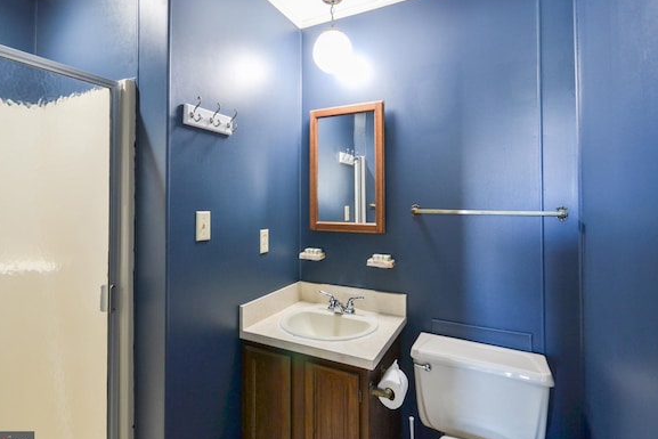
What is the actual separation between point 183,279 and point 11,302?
518 mm

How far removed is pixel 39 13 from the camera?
1.54 m

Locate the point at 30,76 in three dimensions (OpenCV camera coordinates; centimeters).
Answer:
(-99, -47, 100)

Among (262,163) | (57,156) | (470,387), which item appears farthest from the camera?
(262,163)

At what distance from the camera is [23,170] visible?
39.2 inches

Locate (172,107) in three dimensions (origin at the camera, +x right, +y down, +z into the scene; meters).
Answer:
(-0.57, -0.41, 1.11)

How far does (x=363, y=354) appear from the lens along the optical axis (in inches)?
47.5

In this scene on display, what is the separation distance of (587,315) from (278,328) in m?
1.25

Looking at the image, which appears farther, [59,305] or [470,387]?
[470,387]

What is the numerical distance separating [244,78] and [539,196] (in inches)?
55.7

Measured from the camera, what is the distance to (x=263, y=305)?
1.56 metres

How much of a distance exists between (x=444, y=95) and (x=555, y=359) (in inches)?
50.2

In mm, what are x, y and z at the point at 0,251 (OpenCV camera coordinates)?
(-1043, 101, 963)

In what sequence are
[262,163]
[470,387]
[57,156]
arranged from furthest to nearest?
[262,163]
[470,387]
[57,156]

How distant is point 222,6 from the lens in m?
1.30

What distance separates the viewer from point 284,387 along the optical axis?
134cm

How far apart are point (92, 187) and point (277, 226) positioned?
2.71 ft

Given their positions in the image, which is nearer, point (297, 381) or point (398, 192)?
point (297, 381)

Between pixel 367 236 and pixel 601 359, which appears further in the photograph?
pixel 367 236

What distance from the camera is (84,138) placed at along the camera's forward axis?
112cm

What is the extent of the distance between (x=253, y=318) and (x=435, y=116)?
1.32 meters

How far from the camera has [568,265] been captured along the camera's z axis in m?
1.33

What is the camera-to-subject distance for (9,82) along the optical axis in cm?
95
